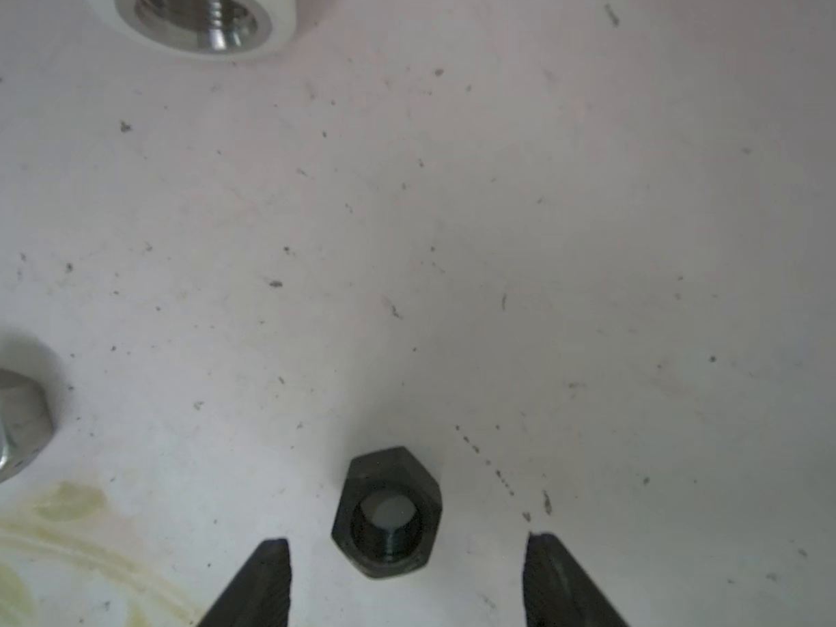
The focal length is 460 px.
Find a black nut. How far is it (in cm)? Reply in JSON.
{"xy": [389, 509], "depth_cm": 11.5}
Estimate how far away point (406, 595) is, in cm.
12.2
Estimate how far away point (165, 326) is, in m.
0.12
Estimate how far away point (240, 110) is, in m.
0.12
